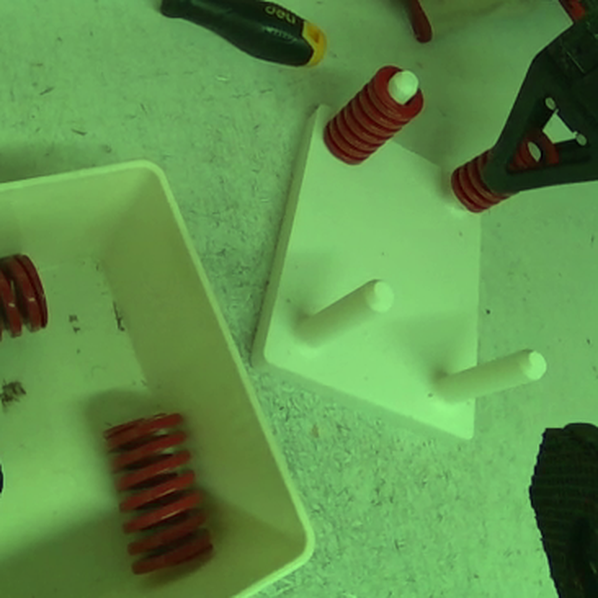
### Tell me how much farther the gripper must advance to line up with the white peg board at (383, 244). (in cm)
Around 24.1 cm

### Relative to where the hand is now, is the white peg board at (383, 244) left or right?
Right

